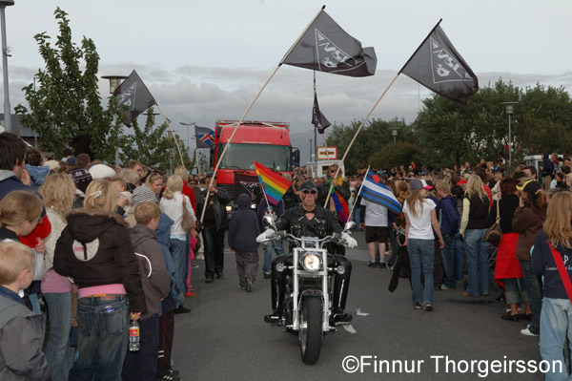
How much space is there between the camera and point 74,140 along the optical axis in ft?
46.3

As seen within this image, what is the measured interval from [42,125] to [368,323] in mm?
10772

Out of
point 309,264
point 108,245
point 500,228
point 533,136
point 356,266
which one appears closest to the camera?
point 108,245

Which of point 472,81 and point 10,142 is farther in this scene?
point 472,81

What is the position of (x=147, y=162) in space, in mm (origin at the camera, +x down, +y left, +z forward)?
(-1505, 7551, 36219)

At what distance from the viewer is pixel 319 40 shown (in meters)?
12.1

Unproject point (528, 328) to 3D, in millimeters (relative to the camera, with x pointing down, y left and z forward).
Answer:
(1654, -2923, 8016)

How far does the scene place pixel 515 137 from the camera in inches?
2062

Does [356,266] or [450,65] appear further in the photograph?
[356,266]

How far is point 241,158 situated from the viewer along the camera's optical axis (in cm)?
2348

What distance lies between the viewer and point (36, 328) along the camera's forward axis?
3781 mm

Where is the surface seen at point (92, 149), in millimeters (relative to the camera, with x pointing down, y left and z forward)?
(-1036, 4878, 16812)

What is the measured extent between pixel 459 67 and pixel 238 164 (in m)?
12.9

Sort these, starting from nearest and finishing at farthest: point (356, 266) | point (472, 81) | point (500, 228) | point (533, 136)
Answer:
point (500, 228) → point (472, 81) → point (356, 266) → point (533, 136)

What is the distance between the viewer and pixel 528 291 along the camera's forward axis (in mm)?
7957

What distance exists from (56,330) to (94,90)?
1273cm

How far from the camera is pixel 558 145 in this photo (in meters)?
48.5

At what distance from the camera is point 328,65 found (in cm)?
1204

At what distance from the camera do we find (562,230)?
572 cm

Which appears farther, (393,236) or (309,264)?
(393,236)

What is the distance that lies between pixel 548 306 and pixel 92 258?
3.85 meters

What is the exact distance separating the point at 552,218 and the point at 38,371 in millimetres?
4319

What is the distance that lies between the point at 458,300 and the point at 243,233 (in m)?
3.79
